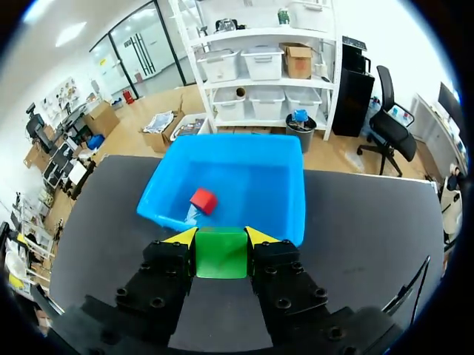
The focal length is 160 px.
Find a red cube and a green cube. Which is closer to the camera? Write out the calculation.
Red cube: at (204, 201), depth ≈ 23.4 cm
Green cube: at (221, 247), depth ≈ 9.0 cm
Comparison: 9.0 < 23.4
Answer: green cube
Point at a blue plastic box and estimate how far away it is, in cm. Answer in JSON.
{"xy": [252, 171], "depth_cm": 28.5}
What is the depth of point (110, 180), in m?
0.362
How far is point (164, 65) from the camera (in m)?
2.607
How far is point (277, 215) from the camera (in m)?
0.225
